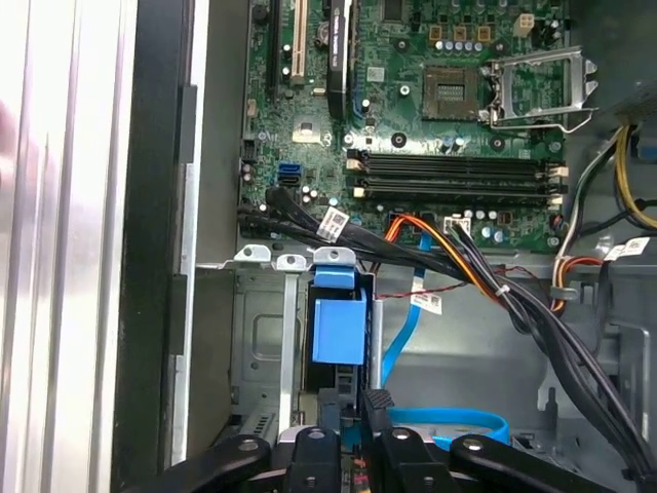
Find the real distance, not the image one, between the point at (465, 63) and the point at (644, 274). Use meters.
Around 0.194 m
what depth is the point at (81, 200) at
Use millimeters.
Around 338 mm
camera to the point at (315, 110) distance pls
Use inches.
Around 12.4 in
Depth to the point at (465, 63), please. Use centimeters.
Around 31.1 cm
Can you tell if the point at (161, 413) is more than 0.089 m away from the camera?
Yes
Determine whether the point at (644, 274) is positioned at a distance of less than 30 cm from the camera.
Yes
